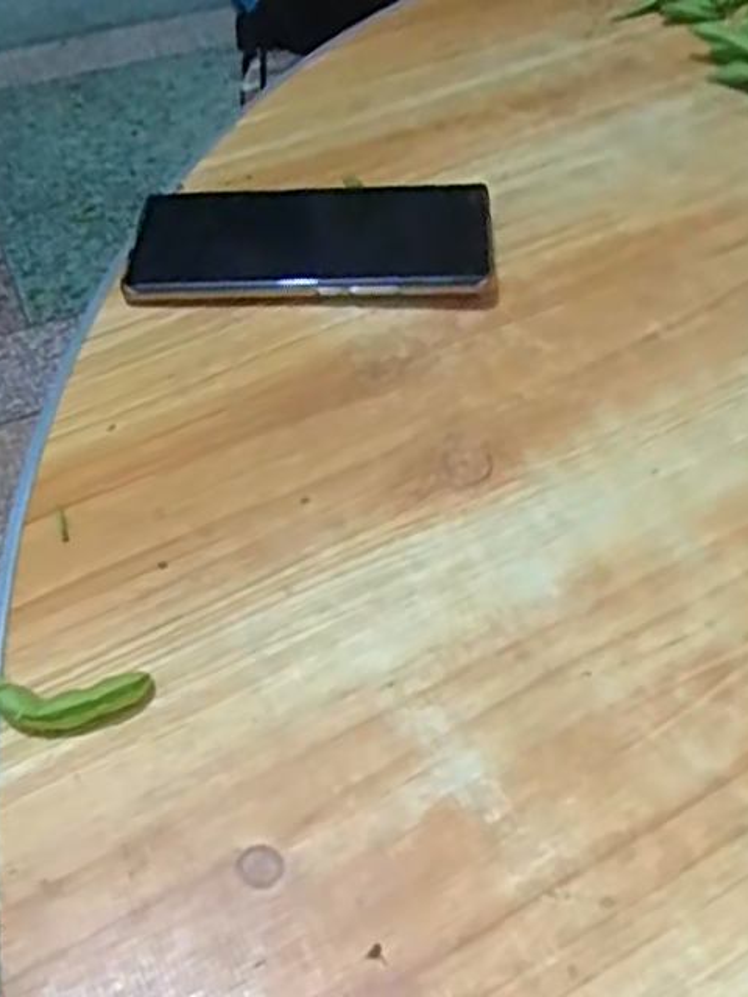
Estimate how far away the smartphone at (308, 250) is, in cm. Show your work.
Opposite edges: (130, 250), (493, 241)
Actual size across the view: about 16.5 cm
Size in the image = sqrt((493 - 130)^2 + (250 - 241)^2) = 363 px
Focal length: about 970 px
Distance from the camera = focal length * actual size / size in the image = 970 * 16.5 / 363 = 44.1 cm
